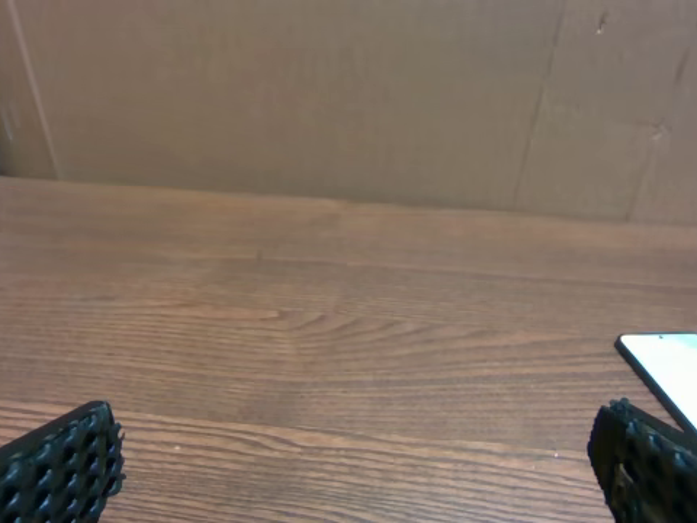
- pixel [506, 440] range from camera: 29.6cm
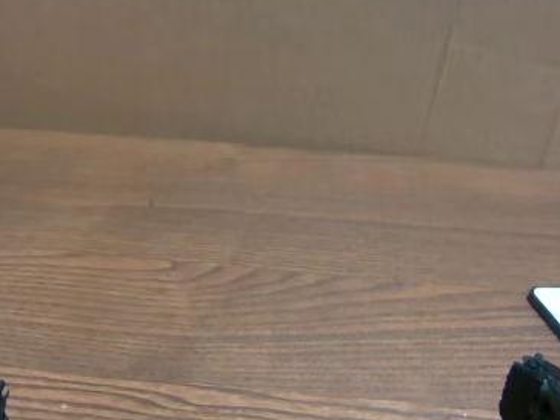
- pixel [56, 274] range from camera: 37.1cm
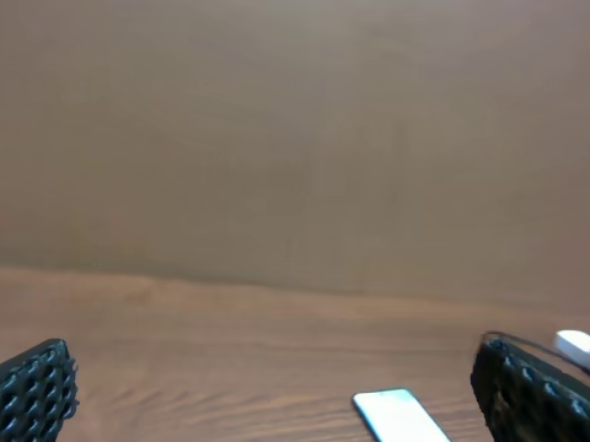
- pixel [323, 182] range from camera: 64.0cm
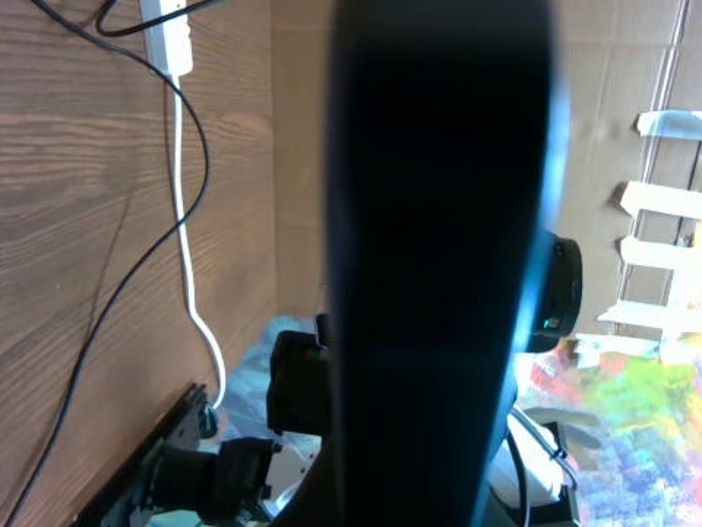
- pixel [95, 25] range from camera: 44.1cm
